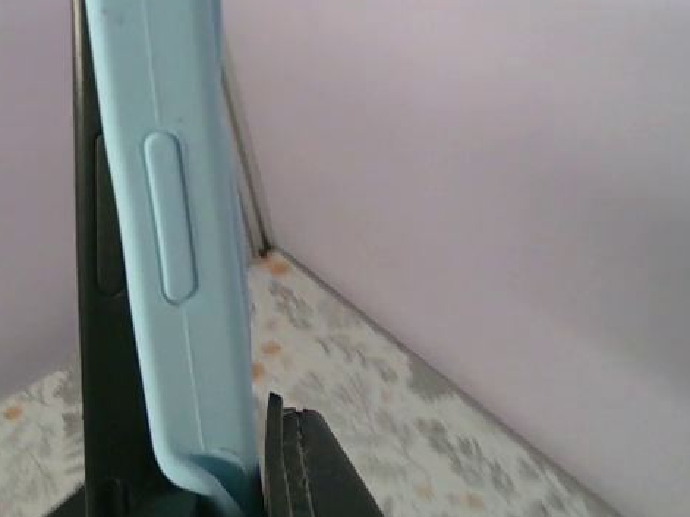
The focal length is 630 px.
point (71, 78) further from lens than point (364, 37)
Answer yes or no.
Yes
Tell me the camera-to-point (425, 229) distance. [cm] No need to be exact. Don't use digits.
Fifty-six centimetres
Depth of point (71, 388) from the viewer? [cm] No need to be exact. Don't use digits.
Seventy centimetres
